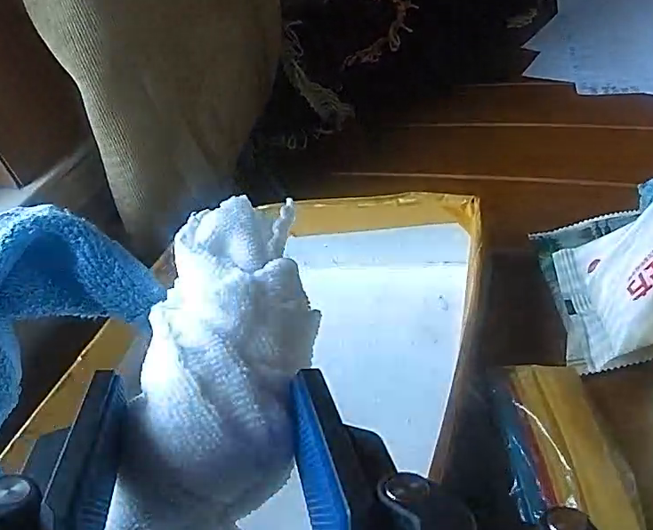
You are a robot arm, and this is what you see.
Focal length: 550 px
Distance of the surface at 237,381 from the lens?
0.111 metres
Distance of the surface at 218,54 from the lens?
0.338 metres
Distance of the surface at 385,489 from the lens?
0.080 metres
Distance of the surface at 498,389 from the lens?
0.194 metres
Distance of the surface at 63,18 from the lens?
0.263 metres
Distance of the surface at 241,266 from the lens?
0.141 metres
